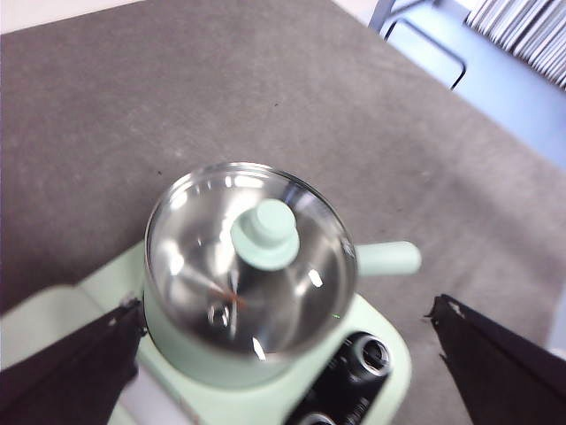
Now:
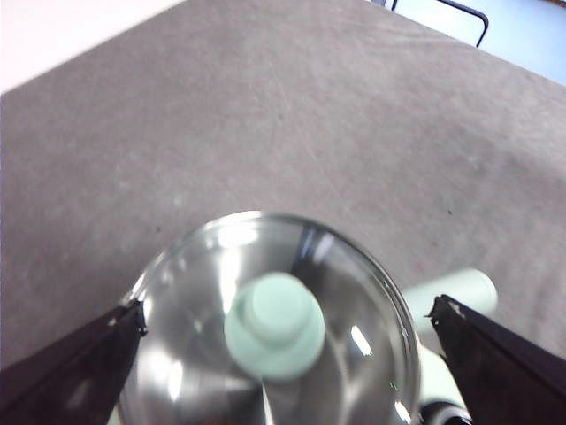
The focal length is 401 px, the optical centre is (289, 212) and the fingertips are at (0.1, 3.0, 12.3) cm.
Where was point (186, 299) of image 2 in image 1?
[195, 218]
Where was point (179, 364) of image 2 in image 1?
[182, 257]
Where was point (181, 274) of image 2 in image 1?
[196, 197]
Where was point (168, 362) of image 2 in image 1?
[175, 253]
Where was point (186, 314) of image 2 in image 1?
[192, 229]
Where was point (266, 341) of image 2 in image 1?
[260, 239]
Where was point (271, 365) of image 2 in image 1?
[260, 257]
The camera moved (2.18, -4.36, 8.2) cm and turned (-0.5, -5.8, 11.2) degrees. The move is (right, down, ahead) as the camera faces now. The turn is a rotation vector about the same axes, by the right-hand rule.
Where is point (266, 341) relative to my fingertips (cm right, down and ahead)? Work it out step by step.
In image 1: (260, 239)
Lens distortion: small
Corrected for the turn = (260, 239) rotated by (0.5, 5.8, -11.2) degrees = (306, 237)
Disparity in y = 237 - 341 = -104 px
Pixels from centre = 237 - 212 = 25 px
Depth = (focal length · move down - pixels from centre · move ahead) / disparity = (401 · (-4.36) - 25 · 8.2) / (-104) = (-1748.36 - 205) / (-104) = -1953.36 / (-104) = 18.8 cm
Right of the camera = (x - centre x) · depth / focal length = (266 - 289) · 18.8 / 401 = -1.1 cm
Down from the camera = (y - centre y) · depth / focal length = (341 - 212) · 18.8 / 401 = 6.0 cm
From the fingertips = (right, down, depth) - fingertips = (-1.1, 6.0, 18.8) - (0.1, 3.0, 12.3) = (-1.2, 3.0, 6.5) cm
Would the fingertips close on that exact spot? no
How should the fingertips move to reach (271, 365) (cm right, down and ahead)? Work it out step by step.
In image 1: (260, 257)
Lens distortion: small
Corrected for the turn = (260, 257) rotated by (0.5, 5.8, -11.2) degrees = (309, 254)
Disparity in y = 254 - 365 = -111 px
Pixels from centre = 254 - 212 = 42 px
Depth = (focal length · move down - pixels from centre · move ahead) / disparity = (401 · (-4.36) - 42 · 8.2) / (-111) = (-1748.36 - 344.4) / (-111) = -2092.76 / (-111) = 18.9 cm
Right of the camera = (x - centre x) · depth / focal length = (271 - 289) · 18.9 / 401 = -0.8 cm
Down from the camera = (y - centre y) · depth / focal length = (365 - 212) · 18.9 / 401 = 7.2 cm
From the fingertips = (right, down, depth) - fingertips = (-0.8, 7.2, 18.9) - (0.1, 3.0, 12.3) = (-0.9, 4.2, 6.6) cm
Would the fingertips close on that exact spot? no
